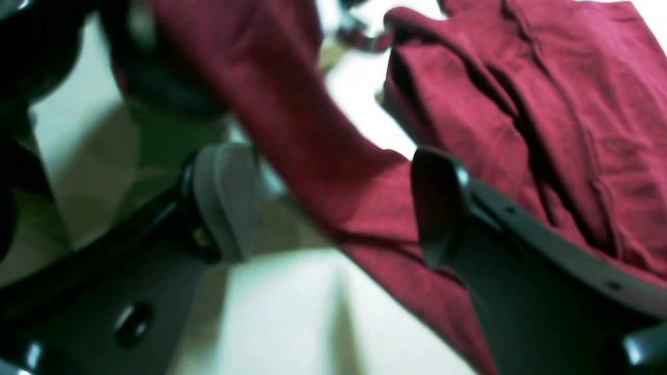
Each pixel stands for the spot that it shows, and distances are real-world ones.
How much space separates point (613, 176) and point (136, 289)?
0.794 ft

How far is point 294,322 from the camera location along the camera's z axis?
163mm

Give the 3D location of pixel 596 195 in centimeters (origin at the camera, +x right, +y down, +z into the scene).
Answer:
(15.8, 0.4, 16.9)

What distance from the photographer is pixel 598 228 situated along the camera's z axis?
0.166 metres

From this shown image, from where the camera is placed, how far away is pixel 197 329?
16.1 cm

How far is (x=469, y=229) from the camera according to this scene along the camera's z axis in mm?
74

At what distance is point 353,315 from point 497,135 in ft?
0.461

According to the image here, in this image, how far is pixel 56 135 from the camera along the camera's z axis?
0.619ft

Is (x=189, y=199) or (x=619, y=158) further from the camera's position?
(x=619, y=158)

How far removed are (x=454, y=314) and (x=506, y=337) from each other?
101 millimetres

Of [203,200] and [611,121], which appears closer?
[203,200]

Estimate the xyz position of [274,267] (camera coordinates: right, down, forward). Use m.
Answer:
(-0.035, 0.048, 0.170)

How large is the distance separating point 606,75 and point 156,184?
1.010 feet

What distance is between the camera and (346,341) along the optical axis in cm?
16.1

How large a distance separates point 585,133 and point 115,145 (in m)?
0.299

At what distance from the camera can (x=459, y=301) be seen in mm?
159

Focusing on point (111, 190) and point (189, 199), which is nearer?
point (189, 199)

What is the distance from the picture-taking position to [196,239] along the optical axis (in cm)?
7.7

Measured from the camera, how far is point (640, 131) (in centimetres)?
18.1

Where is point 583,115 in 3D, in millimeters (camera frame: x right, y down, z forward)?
(159, -46, 180)

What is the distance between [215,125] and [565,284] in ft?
0.644
